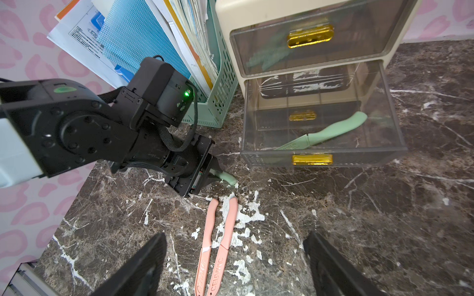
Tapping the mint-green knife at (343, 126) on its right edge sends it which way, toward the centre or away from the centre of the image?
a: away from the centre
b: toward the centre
b

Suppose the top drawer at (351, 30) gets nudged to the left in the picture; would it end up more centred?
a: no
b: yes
b

